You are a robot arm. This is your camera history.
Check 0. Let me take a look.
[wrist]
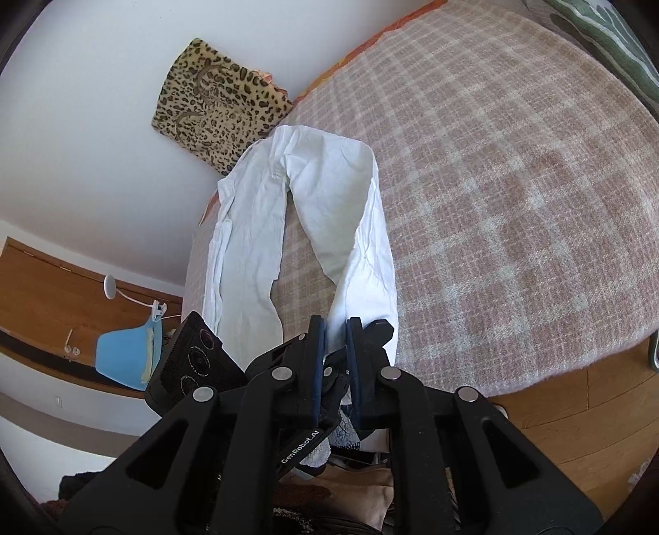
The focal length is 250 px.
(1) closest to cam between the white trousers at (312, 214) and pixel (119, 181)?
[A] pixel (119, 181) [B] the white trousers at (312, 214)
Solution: B
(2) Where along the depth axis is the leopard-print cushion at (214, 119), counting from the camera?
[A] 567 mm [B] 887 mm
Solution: A
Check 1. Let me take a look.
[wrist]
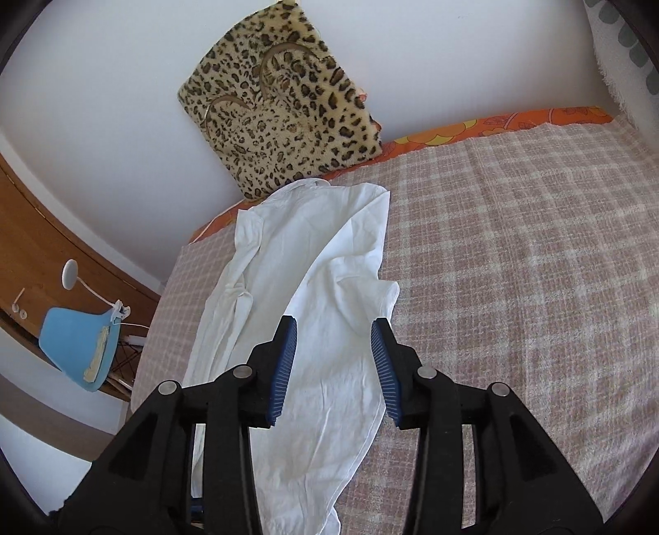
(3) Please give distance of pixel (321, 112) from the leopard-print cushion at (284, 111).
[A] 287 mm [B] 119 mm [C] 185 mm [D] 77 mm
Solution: D
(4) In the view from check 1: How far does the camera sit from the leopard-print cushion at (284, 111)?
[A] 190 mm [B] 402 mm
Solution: B
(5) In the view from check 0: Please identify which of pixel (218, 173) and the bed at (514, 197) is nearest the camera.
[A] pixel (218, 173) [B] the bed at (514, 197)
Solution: B
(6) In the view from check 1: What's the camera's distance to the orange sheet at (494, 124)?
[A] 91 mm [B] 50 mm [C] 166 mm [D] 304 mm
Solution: D
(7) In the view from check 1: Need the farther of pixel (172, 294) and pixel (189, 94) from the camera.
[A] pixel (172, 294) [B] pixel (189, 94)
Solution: A
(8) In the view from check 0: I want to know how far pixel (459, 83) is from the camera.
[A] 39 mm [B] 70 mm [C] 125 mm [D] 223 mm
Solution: D
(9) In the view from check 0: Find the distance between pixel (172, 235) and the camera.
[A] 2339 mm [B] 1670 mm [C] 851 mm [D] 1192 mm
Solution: D
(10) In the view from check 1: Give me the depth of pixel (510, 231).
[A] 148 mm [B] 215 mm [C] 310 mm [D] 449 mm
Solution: B
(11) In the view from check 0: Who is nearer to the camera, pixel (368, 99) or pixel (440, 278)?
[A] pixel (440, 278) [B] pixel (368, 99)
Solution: A
